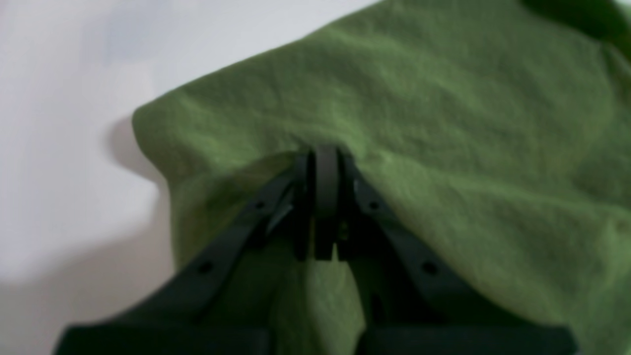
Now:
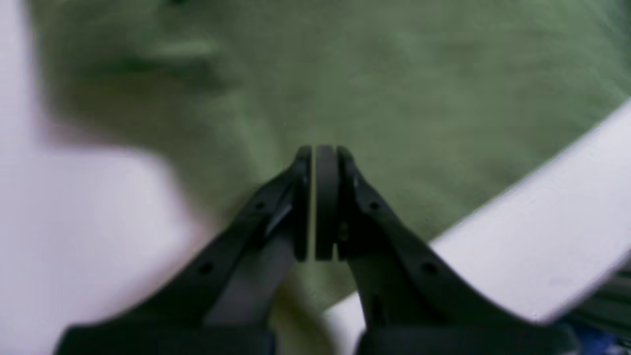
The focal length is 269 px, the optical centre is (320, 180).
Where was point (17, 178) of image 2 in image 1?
out of view
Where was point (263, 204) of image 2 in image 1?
on the gripper
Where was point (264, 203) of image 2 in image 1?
on the gripper
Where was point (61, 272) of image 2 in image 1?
out of view
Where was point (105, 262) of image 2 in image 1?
out of view
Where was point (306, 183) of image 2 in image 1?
on the gripper
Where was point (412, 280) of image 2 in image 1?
on the gripper
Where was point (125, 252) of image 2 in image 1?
out of view
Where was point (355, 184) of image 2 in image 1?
on the gripper
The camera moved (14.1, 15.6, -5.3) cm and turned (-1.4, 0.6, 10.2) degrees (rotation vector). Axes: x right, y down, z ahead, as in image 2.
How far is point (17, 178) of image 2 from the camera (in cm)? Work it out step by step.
In image 1: out of view, so can't triangulate
Depth ≈ 14.4 cm
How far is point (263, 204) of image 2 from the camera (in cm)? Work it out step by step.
In image 1: it moves with the camera, so can't triangulate
Depth ≈ 8.7 cm
